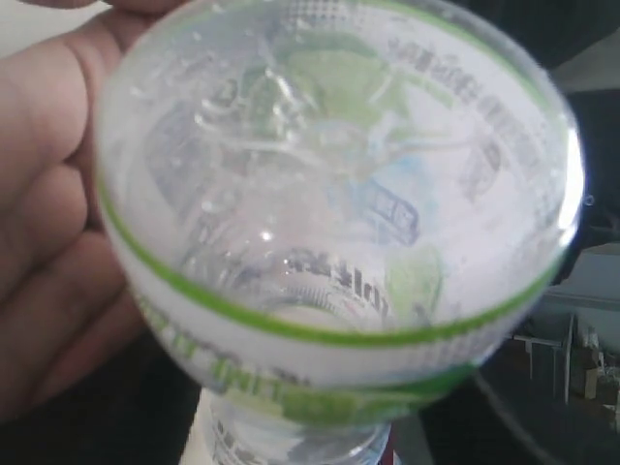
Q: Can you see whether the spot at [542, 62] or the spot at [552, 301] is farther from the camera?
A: spot at [552, 301]
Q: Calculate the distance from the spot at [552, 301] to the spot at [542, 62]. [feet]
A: 11.1
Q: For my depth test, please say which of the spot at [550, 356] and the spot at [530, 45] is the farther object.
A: spot at [550, 356]
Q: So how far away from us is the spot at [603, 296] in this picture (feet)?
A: 10.8
